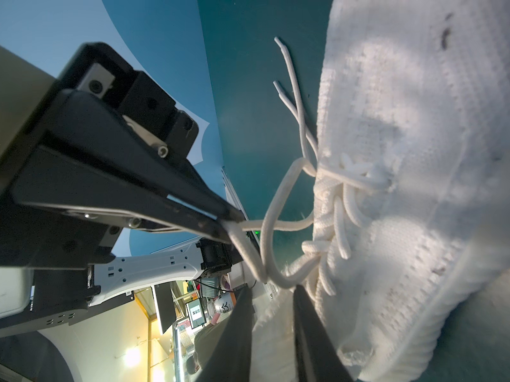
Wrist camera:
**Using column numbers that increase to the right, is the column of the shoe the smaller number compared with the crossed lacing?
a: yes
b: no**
b

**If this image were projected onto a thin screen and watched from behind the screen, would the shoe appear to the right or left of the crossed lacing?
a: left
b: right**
a

